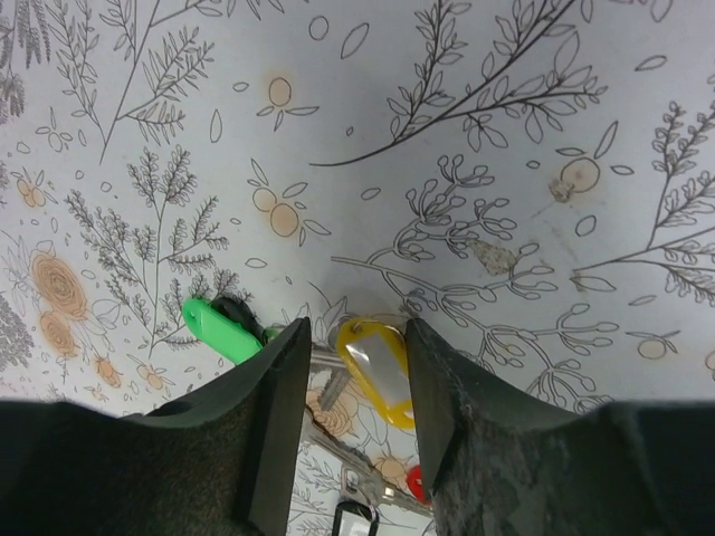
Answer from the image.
Identify the one closer to the camera: the surface at (57, 60) or the surface at (482, 18).
Comparing the surface at (57, 60) with the surface at (482, 18), the nearer to the camera is the surface at (482, 18).
distance the surface at (57, 60) and the surface at (639, 180)
distance from the surface at (57, 60) to the surface at (639, 180) is roughly 20.2 cm
the depth at the surface at (83, 305)?
The camera's distance to the surface at (83, 305) comes out to 23.1 cm.
the surface at (687, 86) further than 5 cm from cam
yep
Camera distance of the surface at (536, 36)?
Relative to the camera, the surface at (536, 36) sits at a depth of 10.3 cm.
Depth reading at the surface at (639, 180)?
From where the picture was taken, the surface at (639, 180) is about 10.7 cm away.
